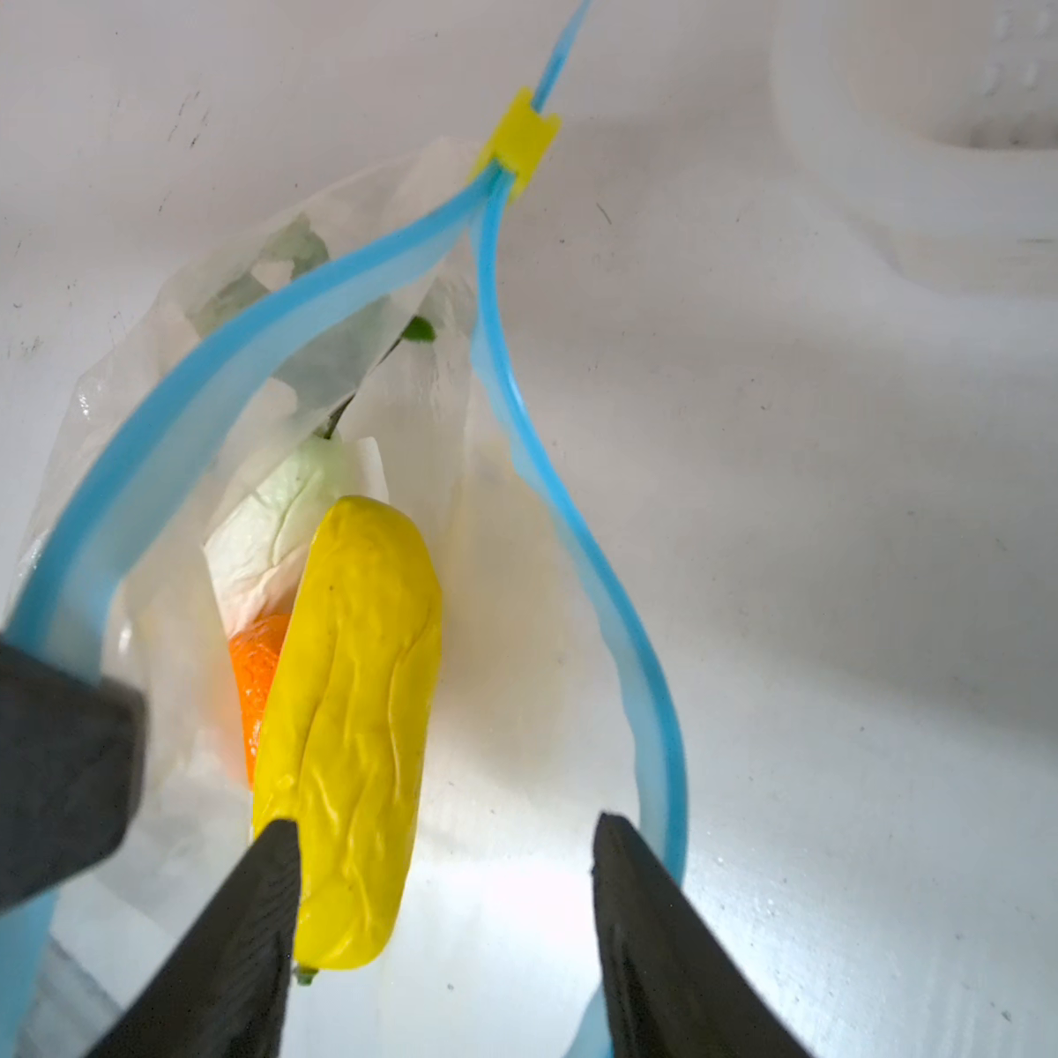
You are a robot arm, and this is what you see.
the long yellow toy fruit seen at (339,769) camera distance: 16.0 cm
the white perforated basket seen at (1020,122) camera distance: 17.8 cm
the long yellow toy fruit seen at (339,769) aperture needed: 4.7 cm
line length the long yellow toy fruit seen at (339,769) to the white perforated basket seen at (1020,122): 26.7 cm
